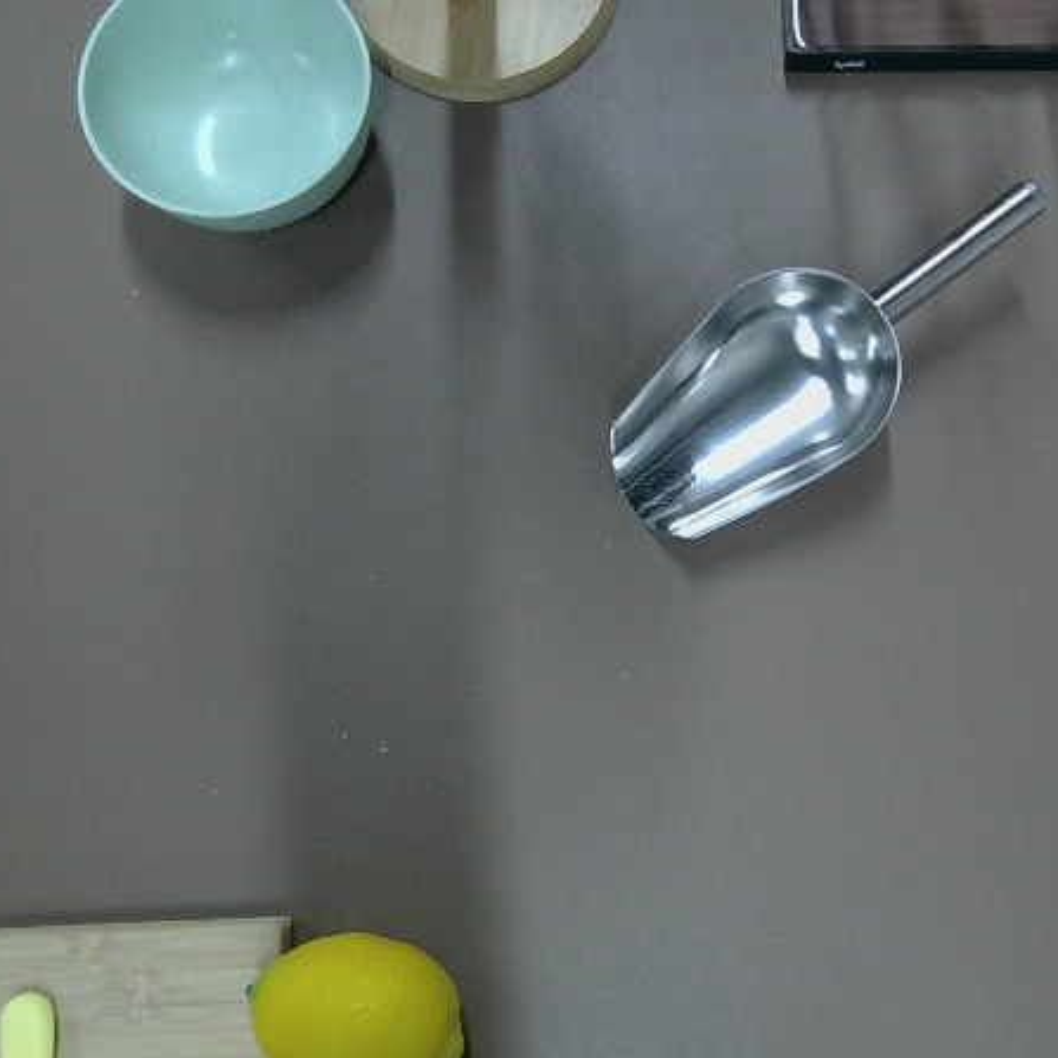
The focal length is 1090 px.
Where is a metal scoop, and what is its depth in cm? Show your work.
Location: (777, 389)
Opposite edges: (762, 275), (892, 406)
Apparent size = sqrt((892 - 762)**2 + (406 - 275)**2) = 185 px
Physical size ~ 8.7 cm
Distance = focal length * physical size / apparent size = 1090 * 8.7 / 185 = 51.3 cm
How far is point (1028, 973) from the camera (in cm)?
50.5
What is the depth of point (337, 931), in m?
0.500
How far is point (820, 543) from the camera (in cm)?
53.4
